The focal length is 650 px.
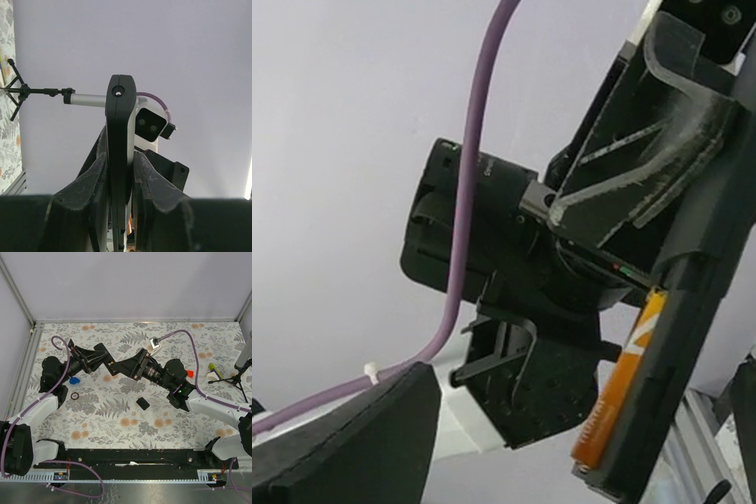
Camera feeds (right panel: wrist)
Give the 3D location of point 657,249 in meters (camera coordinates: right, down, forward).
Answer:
(0.052, -0.001, 0.215)

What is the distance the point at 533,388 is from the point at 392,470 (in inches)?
8.76

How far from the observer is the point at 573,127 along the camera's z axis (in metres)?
0.659

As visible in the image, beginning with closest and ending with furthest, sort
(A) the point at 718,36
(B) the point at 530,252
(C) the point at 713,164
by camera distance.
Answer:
(C) the point at 713,164 < (A) the point at 718,36 < (B) the point at 530,252

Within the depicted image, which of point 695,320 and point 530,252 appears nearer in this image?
point 695,320

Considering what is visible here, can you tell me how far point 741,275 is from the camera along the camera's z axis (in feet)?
2.283

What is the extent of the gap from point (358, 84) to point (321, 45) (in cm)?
4.6

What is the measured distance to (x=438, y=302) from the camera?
716mm

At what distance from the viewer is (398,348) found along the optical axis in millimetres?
737

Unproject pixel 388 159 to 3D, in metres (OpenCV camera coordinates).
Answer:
(-0.113, -0.091, 0.673)

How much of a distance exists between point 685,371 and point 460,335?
10.10 inches

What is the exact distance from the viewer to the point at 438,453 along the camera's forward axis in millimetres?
365

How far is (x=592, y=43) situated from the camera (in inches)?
24.97

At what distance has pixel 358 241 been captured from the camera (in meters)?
0.701

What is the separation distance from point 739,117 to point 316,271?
0.616 metres

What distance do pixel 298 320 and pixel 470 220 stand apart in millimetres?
478

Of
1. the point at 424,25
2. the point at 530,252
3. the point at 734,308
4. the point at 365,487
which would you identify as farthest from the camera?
the point at 734,308

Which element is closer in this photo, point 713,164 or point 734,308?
point 713,164

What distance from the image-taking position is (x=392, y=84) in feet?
2.136

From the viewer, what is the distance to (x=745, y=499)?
548mm

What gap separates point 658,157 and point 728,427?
535mm

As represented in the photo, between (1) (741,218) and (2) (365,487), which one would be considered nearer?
(2) (365,487)

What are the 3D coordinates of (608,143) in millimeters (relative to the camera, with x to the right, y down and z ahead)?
(37, -38, 229)
